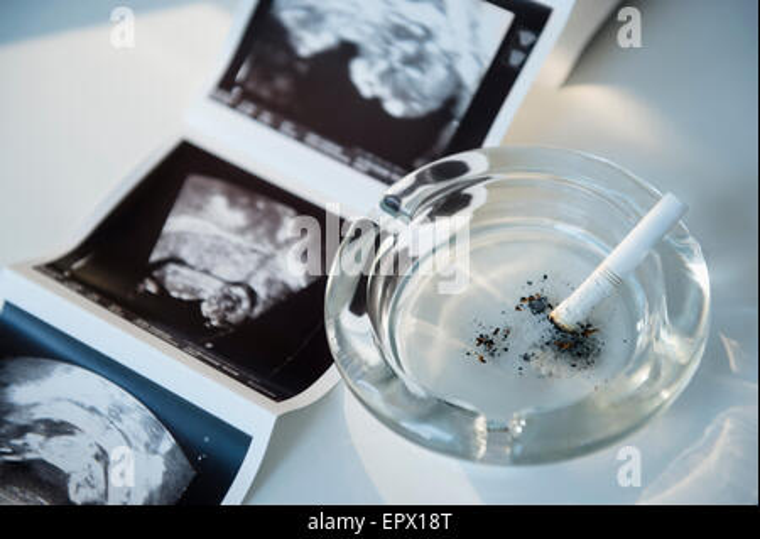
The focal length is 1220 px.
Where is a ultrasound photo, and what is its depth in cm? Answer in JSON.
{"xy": [213, 271], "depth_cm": 35.5}
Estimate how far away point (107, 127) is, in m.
0.376
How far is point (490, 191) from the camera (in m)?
0.343
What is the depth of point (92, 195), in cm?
36.8
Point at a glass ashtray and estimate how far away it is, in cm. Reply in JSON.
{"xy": [495, 303], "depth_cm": 33.5}
